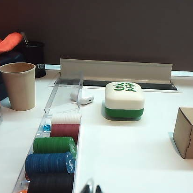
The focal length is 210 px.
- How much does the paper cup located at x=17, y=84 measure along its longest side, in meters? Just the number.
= 0.111
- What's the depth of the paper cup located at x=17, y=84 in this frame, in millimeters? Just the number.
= 457
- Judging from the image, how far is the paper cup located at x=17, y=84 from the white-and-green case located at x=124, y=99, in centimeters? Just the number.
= 22.9
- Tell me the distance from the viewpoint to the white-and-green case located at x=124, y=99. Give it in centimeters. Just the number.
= 44.9
